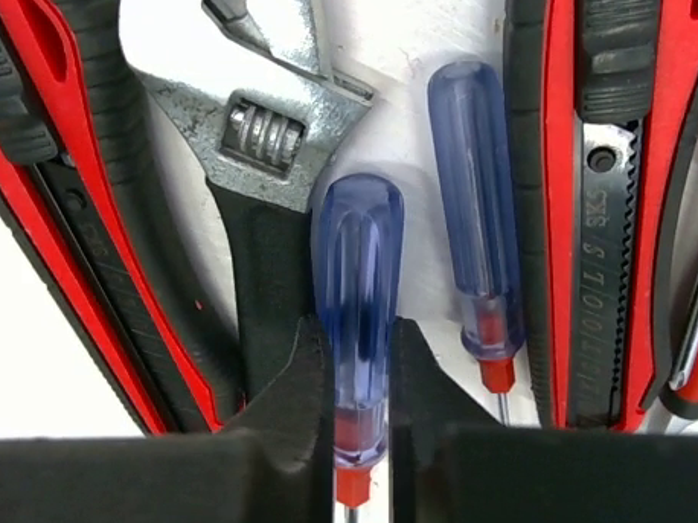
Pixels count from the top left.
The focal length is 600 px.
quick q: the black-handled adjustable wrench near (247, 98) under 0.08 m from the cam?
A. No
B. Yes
A.
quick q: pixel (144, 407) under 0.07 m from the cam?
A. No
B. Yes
A.
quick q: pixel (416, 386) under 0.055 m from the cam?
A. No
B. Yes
A.
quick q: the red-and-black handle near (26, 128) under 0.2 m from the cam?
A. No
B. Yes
B.
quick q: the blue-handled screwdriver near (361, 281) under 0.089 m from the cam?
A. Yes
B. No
B.
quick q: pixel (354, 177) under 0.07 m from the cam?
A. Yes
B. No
B.
